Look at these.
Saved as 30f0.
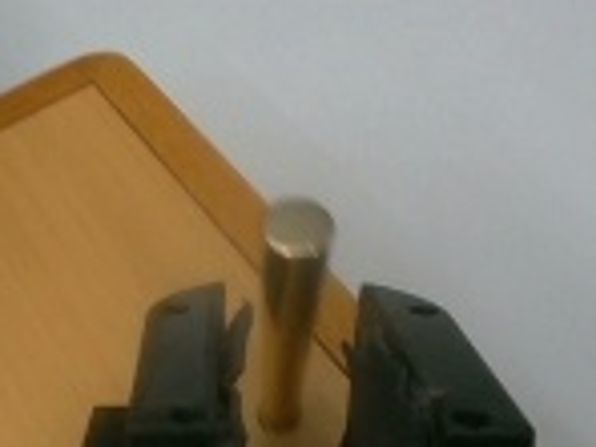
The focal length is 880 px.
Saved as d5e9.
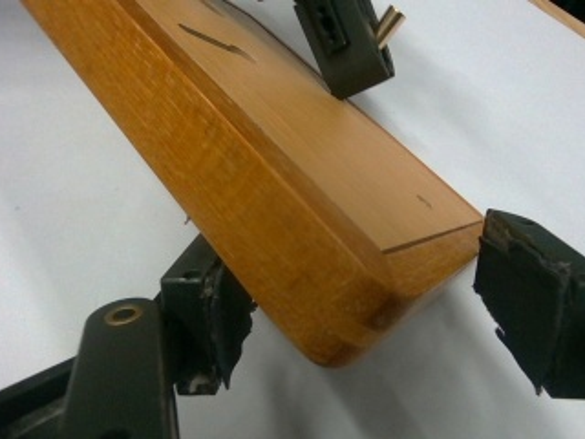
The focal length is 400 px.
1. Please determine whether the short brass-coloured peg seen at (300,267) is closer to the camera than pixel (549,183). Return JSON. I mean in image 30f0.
{"value": true}
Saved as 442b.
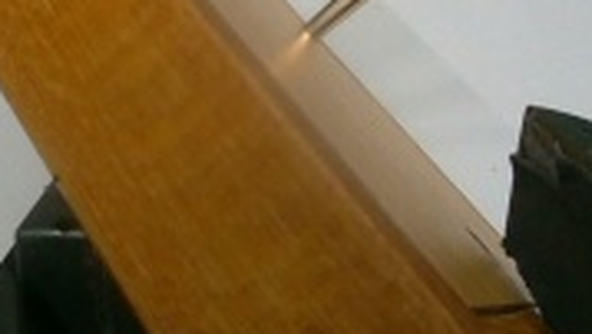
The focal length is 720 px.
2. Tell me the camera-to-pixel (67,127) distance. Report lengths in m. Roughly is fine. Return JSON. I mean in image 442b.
{"value_m": 0.07}
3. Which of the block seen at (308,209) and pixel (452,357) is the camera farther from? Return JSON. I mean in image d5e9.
{"value": "pixel (452,357)"}
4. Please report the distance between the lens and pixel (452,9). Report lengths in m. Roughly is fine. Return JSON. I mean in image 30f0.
{"value_m": 0.20}
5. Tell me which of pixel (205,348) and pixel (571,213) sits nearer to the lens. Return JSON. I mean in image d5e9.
{"value": "pixel (205,348)"}
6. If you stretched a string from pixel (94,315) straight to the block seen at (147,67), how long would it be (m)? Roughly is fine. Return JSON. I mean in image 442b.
{"value_m": 0.03}
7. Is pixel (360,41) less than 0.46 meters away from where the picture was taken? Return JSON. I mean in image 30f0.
{"value": true}
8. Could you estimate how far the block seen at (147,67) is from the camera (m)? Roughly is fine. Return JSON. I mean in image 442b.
{"value_m": 0.07}
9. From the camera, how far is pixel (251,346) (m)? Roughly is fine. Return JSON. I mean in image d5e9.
{"value_m": 0.13}
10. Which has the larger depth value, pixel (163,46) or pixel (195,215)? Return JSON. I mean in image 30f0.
{"value": "pixel (163,46)"}
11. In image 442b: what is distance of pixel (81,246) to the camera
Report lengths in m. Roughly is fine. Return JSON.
{"value_m": 0.07}
